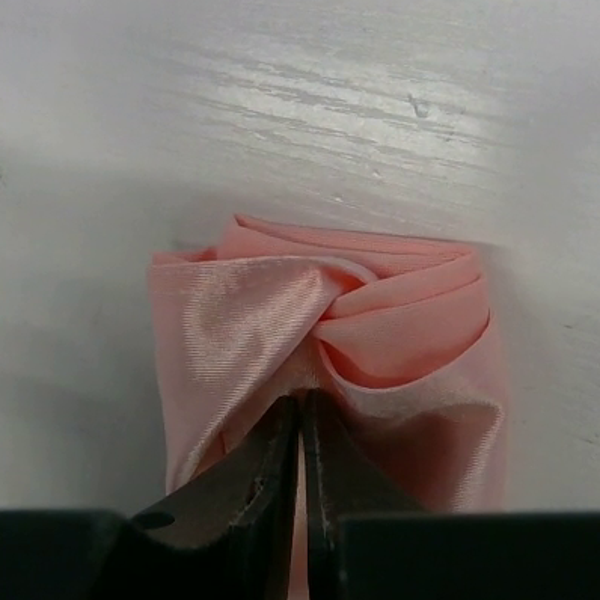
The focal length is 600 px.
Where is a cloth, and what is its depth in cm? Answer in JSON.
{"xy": [377, 320], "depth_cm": 12.4}
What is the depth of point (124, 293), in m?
0.17
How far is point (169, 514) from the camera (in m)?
0.08
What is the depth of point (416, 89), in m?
0.13
